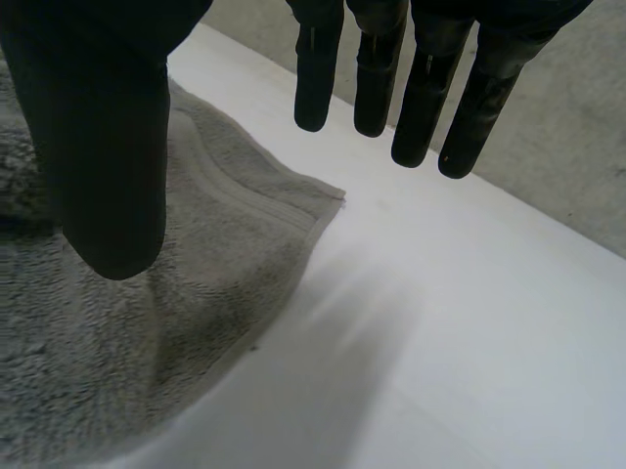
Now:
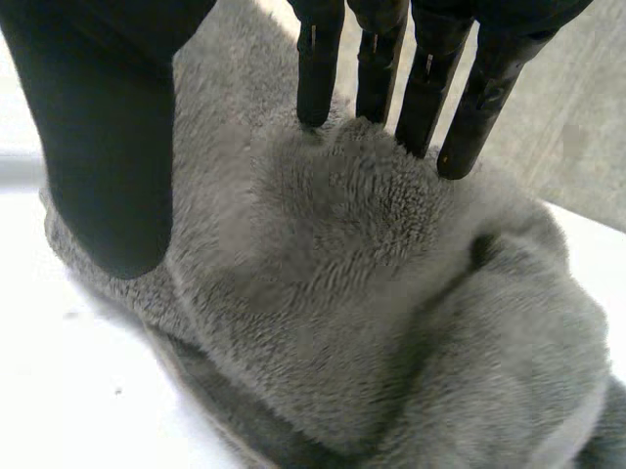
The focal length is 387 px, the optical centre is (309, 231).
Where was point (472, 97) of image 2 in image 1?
on the gripper
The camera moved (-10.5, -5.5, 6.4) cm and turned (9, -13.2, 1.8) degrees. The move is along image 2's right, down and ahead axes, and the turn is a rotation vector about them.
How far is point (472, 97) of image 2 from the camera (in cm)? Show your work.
Same point in image 1: it moves with the camera, so can't triangulate
Estimated depth ≈ 12.0 cm
